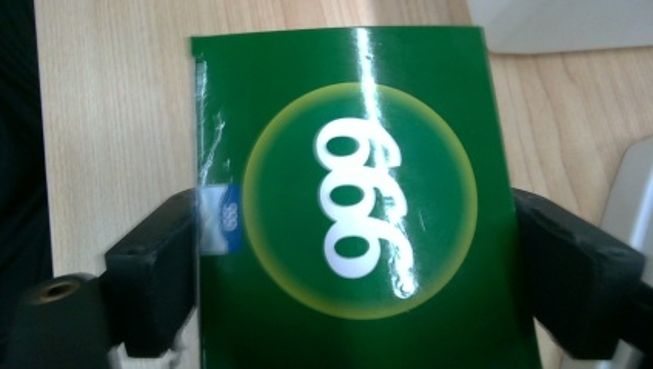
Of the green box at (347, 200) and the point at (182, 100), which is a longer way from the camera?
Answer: The point at (182, 100), by depth.
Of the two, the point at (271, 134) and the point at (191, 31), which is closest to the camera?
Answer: The point at (271, 134) is in front.
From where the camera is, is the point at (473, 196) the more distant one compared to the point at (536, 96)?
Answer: no
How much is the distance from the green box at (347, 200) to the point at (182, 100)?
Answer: Roughly 116 millimetres in a straight line.
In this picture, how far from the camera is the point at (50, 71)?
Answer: The camera is 153 millimetres from the point at (50, 71).
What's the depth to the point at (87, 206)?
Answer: Depth: 144 millimetres.
